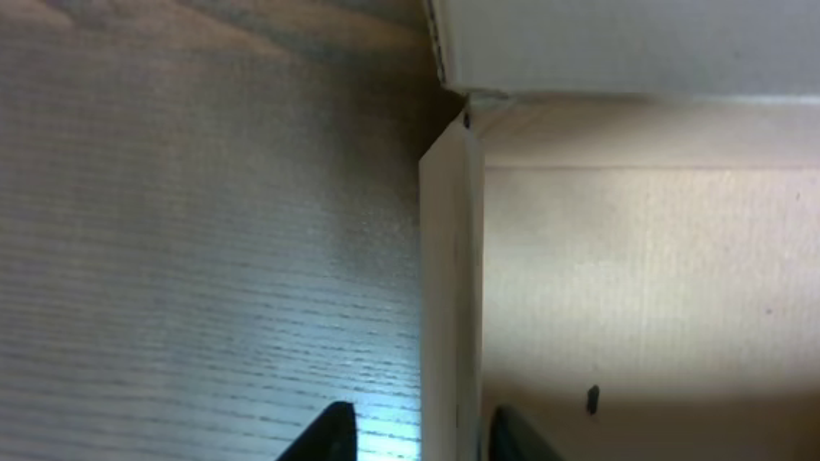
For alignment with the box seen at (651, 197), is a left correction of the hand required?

No.

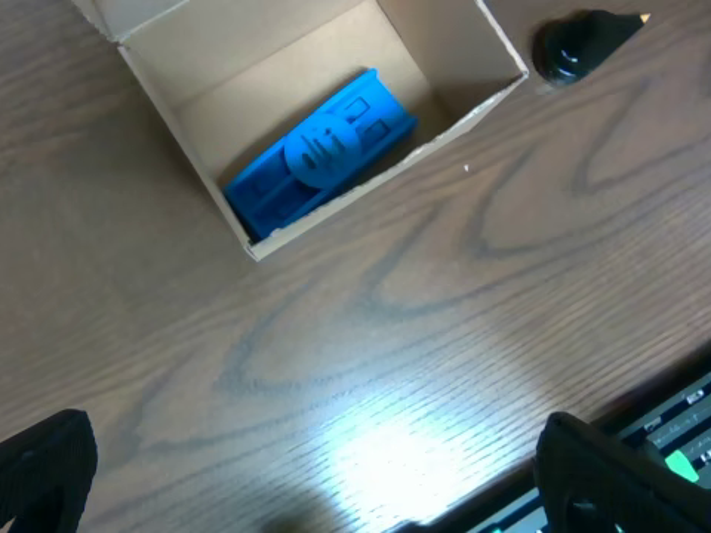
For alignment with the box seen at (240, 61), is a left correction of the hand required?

Yes.

